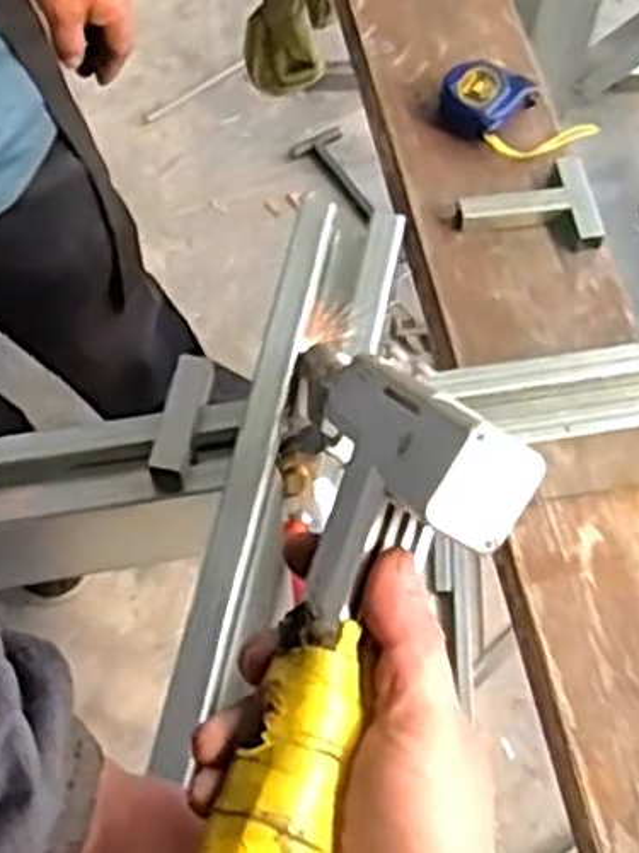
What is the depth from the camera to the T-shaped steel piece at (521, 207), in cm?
84.9
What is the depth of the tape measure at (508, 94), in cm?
89.8
